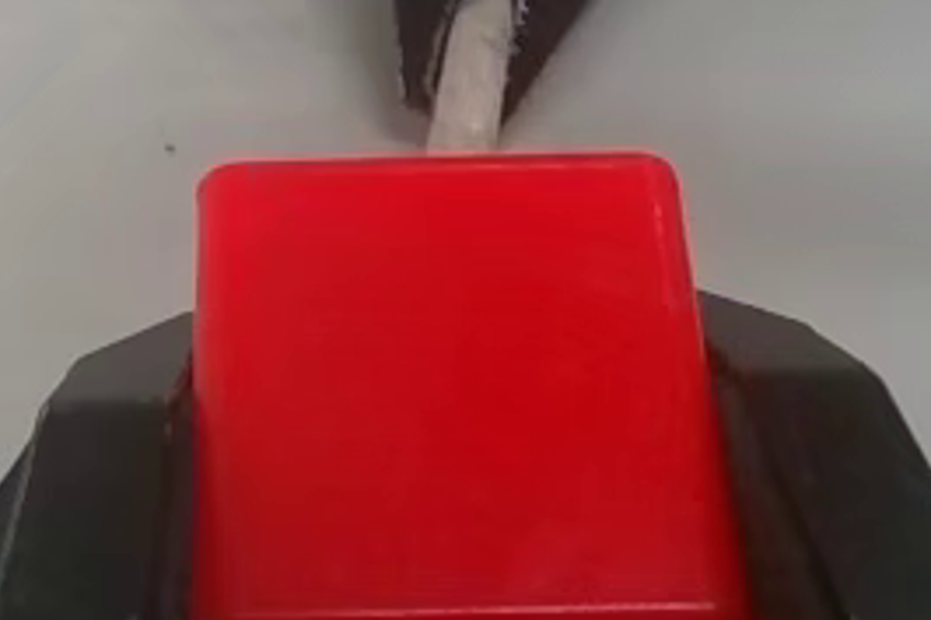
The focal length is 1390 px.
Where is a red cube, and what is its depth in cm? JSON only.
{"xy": [460, 397], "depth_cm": 7.4}
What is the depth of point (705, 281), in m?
0.106
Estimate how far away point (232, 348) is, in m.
0.078
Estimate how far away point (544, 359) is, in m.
0.075
